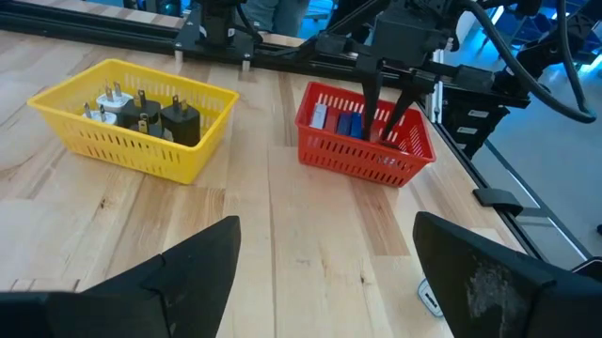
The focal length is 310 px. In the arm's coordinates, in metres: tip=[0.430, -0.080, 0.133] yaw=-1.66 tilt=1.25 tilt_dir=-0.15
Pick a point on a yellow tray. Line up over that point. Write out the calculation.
Yellow tray: pixel (132, 118)
Where the gripper would land: below the picture
Offset right in the picture ≈ -0.161 m
Offset up in the picture ≈ 0.187 m
Picture right, in the arm's axes = (cos(yaw), sin(yaw)) = (cos(-1.66), sin(-1.66)) = (-0.089, -0.996)
Picture up, in the arm's axes = (-sin(yaw), cos(yaw)) = (0.996, -0.089)
Move = offset right × picture right + offset up × picture up = -0.161 × (-0.089, -0.996) + 0.187 × (0.996, -0.089) = (0.201, 0.144) m
New position = tip + move = (0.430, -0.080) + (0.201, 0.144) = (0.631, 0.064) m
Length of the move = √(0.201² + 0.144²) = 0.247 m
Lined up already (within 0.02 m)? 0.247 ≥ 0.02, so no
